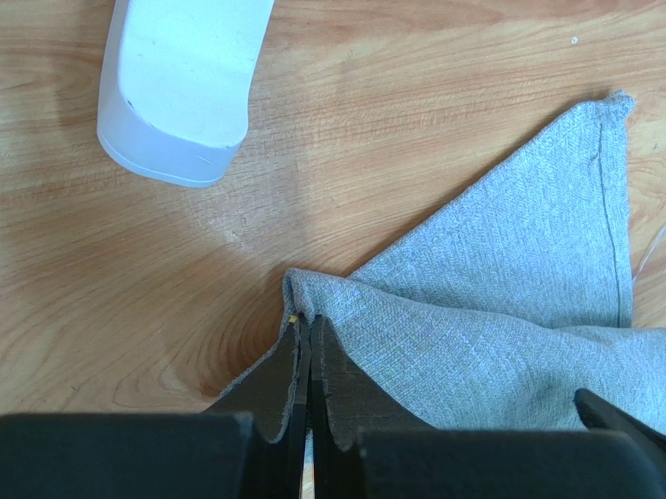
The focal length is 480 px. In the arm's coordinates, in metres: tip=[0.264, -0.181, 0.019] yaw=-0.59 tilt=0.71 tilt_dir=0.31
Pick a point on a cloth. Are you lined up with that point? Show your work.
Cloth: at (480, 315)
Where the gripper would land if lowered straight down: (291, 311)
Offset right in the image ≈ 0.074 m
Offset up in the image ≈ -0.011 m
Image right, in the arm's axes = (cos(yaw), sin(yaw)) = (cos(-0.59), sin(-0.59)) = (0.831, -0.556)
Image up, in the arm's axes = (-sin(yaw), cos(yaw)) = (0.556, 0.831)
Move = offset right · image right + offset up · image up = 0.074 · (0.831, -0.556) + (-0.011) · (0.556, 0.831) = (0.055, -0.050) m
Target = tip + move = (0.264, -0.181) + (0.055, -0.050) = (0.319, -0.231) m
Length of the move = √(0.055² + (-0.050)²) = 0.074 m
Lined up (within 0.02 m)? 0.074 ≥ 0.02, so no
